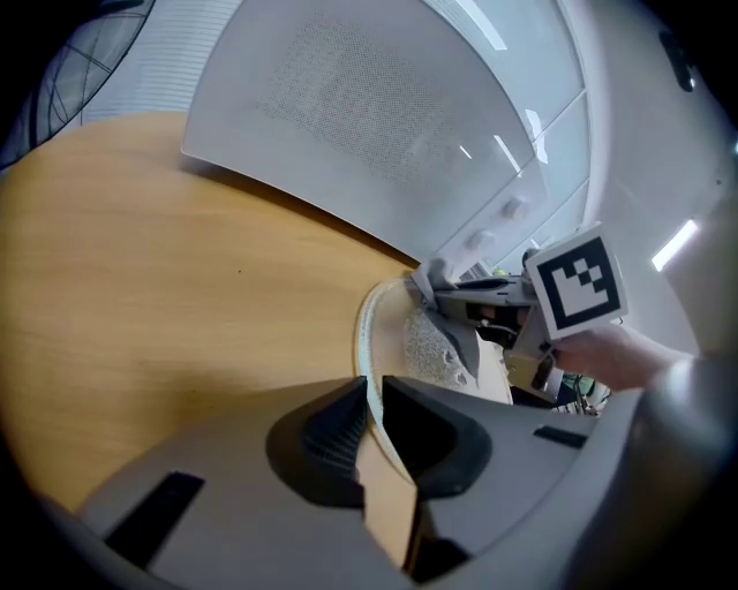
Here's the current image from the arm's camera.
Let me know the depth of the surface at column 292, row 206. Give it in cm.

18.9 centimetres

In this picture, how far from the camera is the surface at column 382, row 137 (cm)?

13.5 centimetres

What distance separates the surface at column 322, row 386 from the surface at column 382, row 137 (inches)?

8.7 inches

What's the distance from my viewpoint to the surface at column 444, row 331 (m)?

0.203 metres

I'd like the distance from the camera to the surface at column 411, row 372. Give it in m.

0.142 metres

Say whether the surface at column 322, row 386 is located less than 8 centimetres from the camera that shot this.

no

